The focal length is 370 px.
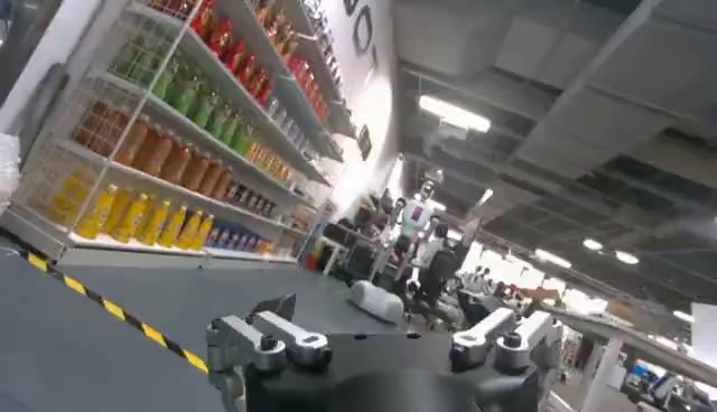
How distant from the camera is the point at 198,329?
137.8 centimetres
